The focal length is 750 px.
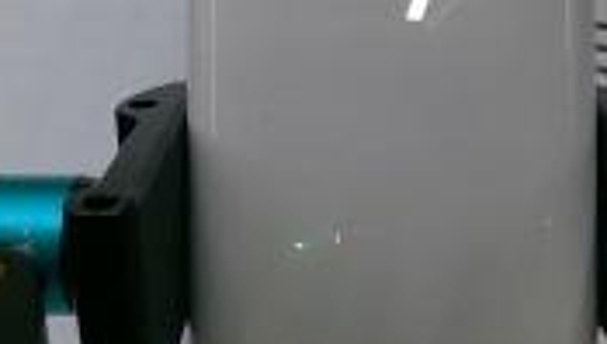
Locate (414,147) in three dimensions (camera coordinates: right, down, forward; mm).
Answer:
(13, -3, 85)

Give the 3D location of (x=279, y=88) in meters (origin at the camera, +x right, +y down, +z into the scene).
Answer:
(-0.003, -0.010, 0.086)

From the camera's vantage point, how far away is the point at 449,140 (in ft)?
0.28

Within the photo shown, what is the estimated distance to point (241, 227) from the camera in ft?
0.29

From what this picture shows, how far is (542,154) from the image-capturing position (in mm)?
85

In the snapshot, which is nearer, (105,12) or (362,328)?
(362,328)

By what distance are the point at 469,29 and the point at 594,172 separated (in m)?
0.02

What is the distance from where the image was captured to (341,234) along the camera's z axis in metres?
0.09

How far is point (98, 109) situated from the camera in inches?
10.25

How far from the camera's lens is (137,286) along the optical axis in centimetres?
7.2

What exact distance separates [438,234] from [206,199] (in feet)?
0.09

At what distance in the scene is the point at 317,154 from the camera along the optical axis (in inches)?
3.38

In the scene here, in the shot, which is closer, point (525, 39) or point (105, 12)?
point (525, 39)

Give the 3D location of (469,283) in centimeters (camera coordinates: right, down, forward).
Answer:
(1.9, 1.2, 8.6)

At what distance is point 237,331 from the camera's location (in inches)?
3.51

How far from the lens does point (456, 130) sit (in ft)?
0.28

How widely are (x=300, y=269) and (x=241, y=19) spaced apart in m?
0.03

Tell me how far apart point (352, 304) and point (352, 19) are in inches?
1.28
